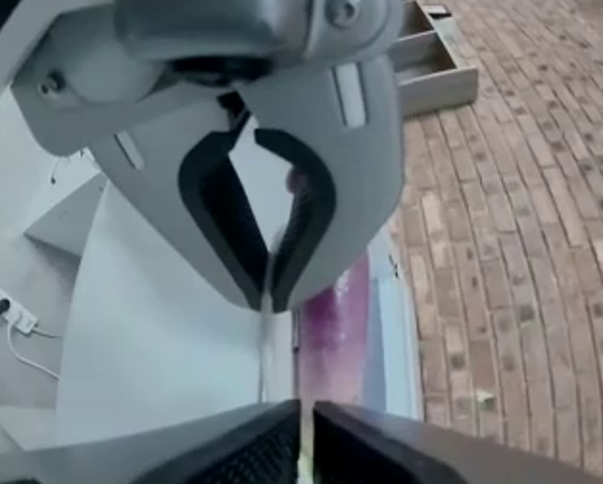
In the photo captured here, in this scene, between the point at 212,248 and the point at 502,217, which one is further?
the point at 502,217

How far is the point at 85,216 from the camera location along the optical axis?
0.61m

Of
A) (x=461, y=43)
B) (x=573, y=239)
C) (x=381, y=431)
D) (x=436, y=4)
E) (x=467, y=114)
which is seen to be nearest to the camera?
(x=381, y=431)

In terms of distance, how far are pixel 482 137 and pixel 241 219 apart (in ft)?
2.89

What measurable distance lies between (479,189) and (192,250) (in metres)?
0.78

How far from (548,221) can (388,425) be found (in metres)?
0.78

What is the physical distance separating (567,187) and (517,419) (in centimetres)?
57.9

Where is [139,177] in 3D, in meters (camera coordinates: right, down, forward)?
(-0.062, -0.025, 0.101)

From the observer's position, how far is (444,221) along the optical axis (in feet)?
2.29

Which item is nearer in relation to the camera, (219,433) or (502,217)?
(219,433)

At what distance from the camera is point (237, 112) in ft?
0.30

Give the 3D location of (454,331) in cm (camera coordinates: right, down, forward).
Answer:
(34.5, 20.0, 59.0)

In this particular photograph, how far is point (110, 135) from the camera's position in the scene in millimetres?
88

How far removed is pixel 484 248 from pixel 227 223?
69.7 cm

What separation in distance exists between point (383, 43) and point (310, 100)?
2.7cm

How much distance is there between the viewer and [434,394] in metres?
0.55

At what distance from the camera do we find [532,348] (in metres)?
0.50

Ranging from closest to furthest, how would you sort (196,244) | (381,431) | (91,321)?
(381,431), (196,244), (91,321)

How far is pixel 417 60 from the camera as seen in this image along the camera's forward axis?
3.006 ft

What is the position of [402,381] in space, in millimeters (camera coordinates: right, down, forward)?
(139, 192, 362)

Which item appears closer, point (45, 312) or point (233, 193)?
point (233, 193)

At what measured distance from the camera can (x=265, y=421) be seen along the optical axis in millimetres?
74

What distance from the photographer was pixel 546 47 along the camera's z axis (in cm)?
75.6
